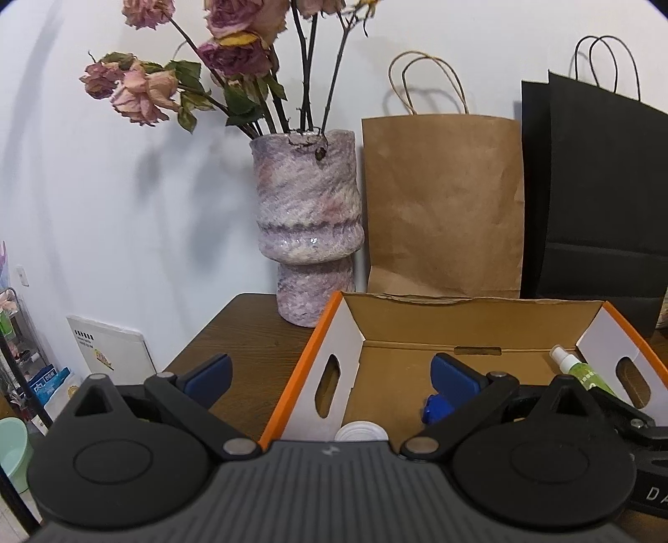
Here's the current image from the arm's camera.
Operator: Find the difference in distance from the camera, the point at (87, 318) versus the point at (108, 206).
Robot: Approx. 18.7 centimetres
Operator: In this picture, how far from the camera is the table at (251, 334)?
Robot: Approx. 39.7 centimetres
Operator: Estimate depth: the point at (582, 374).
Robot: Approx. 22.3 centimetres
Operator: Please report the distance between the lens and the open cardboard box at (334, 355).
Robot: Approx. 27.6 centimetres
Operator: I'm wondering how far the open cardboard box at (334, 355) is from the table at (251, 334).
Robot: Approx. 16.4 centimetres
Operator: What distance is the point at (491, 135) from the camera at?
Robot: Approx. 31.0 centimetres
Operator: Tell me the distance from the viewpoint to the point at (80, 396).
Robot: Approx. 6.7 centimetres
